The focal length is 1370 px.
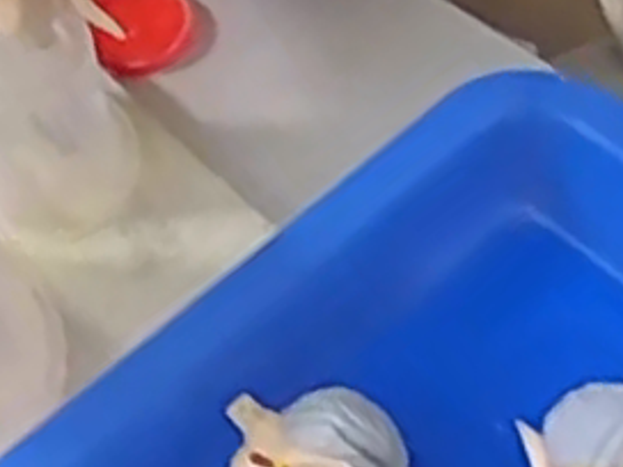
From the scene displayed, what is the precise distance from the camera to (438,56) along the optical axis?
292 mm

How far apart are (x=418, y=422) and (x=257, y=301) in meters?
0.04

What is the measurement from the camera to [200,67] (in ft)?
0.96

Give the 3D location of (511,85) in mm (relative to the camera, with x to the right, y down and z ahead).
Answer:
(37, -28, 261)

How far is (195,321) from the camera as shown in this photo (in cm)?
23.2

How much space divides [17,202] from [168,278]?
3.6cm

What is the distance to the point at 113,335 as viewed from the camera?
24.5 centimetres

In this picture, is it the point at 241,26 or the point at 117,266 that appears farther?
the point at 241,26

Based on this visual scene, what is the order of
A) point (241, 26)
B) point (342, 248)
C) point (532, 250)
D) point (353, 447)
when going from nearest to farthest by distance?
point (353, 447) → point (342, 248) → point (532, 250) → point (241, 26)

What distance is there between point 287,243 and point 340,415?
0.112 feet

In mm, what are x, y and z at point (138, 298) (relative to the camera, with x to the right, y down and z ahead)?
(-32, 12, 250)

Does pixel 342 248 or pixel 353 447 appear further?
pixel 342 248

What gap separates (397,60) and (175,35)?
0.157 ft

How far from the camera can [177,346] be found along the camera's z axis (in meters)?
0.23

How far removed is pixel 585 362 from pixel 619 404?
0.092 ft

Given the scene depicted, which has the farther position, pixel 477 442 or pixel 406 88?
pixel 406 88

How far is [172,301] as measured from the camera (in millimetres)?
250

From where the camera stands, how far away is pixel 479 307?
10.24 inches

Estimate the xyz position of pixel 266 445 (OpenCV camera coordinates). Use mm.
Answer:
(-7, 34, 222)

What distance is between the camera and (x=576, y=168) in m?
0.27

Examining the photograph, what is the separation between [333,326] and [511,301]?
3.6cm

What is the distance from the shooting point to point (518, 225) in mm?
267

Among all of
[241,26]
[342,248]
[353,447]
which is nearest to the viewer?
[353,447]
